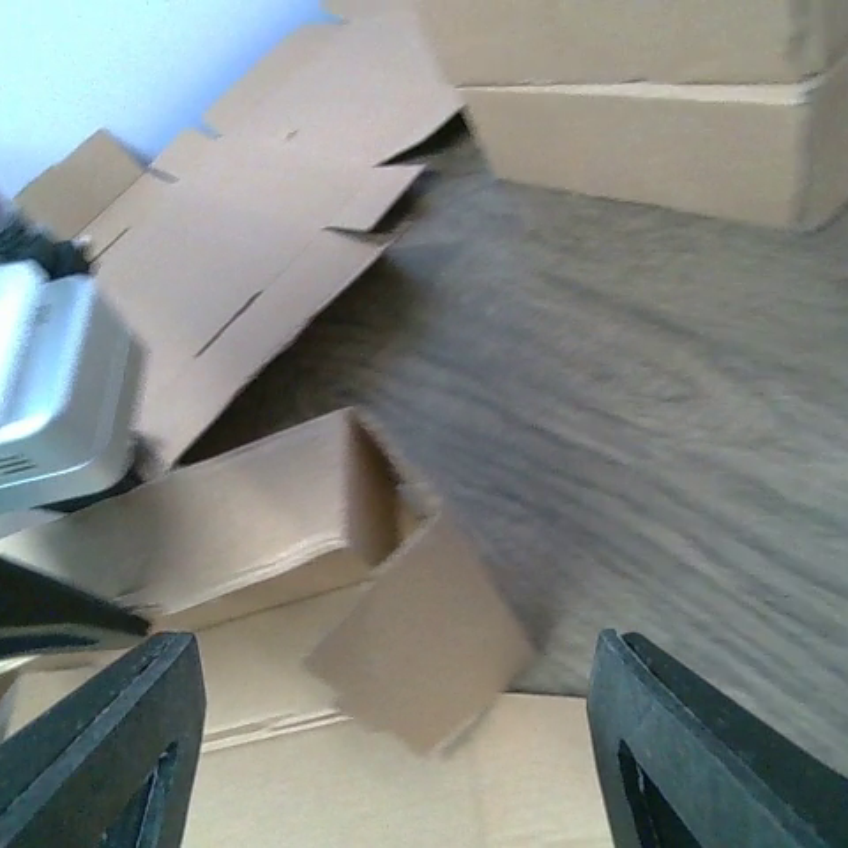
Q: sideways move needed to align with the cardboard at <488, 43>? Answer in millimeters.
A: 43mm to the right.
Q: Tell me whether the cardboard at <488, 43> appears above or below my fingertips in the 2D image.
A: Above.
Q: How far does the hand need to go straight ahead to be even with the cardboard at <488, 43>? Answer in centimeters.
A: 29.7cm.
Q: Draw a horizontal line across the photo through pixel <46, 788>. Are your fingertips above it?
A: Yes.
